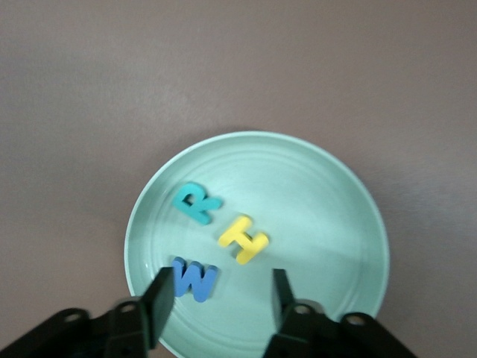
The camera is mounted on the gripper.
Q: How far do the arm's fingertips sit from the mint green plate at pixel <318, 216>?
A: 105 mm
Q: How far do the arm's fingertips sit from the blue letter at pixel <191, 201>?
A: 91 mm
